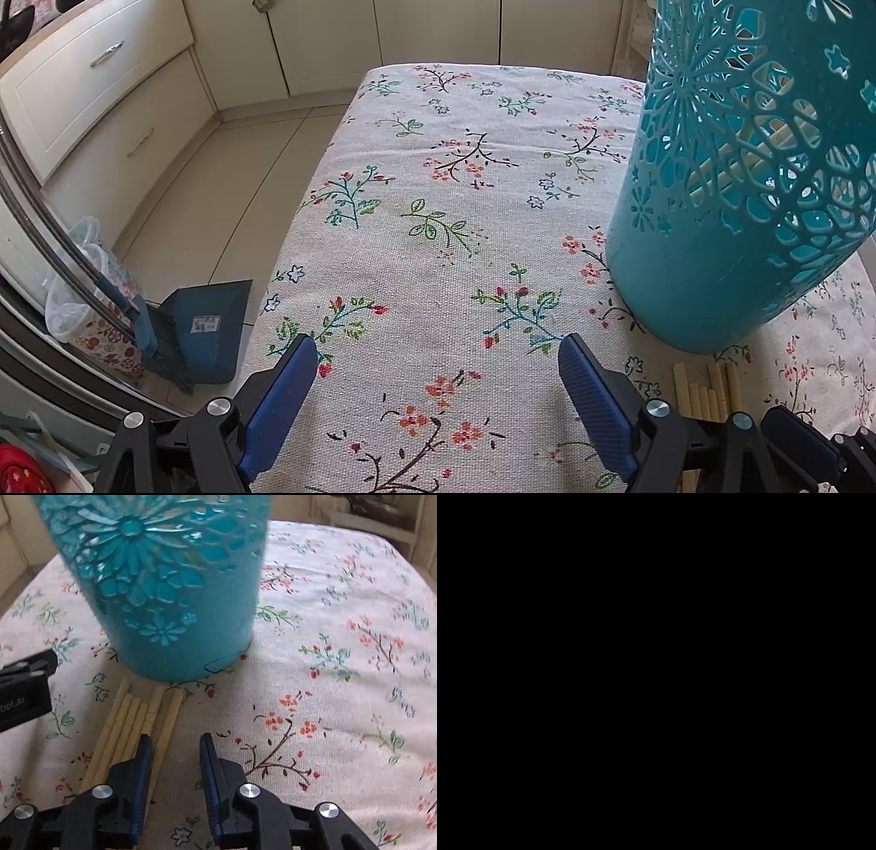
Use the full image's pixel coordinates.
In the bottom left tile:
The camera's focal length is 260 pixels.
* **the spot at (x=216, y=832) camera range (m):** 0.069
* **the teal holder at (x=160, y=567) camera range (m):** 0.095
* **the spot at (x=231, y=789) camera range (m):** 0.086
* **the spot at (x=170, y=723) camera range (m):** 0.145
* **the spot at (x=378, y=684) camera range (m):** 0.159
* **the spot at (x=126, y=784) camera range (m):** 0.083
